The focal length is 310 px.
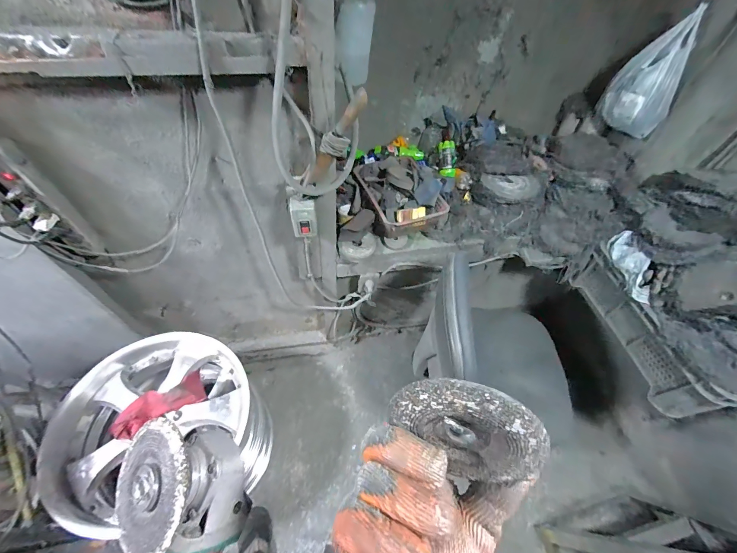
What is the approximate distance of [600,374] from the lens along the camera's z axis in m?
1.343

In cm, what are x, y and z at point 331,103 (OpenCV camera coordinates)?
(-7.1, -32.9, 59.3)

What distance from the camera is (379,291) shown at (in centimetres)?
128.0

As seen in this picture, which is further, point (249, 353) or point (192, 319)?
point (249, 353)

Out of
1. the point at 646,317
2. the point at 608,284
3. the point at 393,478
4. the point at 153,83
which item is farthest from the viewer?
the point at 608,284

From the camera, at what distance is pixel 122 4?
488 millimetres

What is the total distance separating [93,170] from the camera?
69.3 centimetres

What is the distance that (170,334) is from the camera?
995 mm

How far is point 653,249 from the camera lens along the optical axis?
0.838 m

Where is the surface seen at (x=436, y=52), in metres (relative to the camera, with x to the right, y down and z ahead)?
(0.211, -0.699, 0.974)

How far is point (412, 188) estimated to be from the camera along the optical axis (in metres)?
0.976

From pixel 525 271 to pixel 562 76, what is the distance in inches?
27.54

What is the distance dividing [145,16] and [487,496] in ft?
2.604

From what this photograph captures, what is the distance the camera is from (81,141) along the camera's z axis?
649 mm

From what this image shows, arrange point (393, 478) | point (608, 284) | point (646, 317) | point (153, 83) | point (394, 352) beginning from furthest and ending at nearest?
point (394, 352) > point (608, 284) > point (646, 317) > point (153, 83) > point (393, 478)

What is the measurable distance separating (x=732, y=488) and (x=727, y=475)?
0.034 m

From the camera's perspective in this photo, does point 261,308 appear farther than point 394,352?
No

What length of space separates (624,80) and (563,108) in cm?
22.5

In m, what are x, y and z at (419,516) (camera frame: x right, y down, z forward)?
(0.026, 0.121, 0.157)

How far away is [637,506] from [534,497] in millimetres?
333

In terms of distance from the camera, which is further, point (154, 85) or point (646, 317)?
point (646, 317)

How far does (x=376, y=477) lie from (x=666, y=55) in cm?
122.6

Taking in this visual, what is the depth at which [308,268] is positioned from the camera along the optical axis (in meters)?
0.983
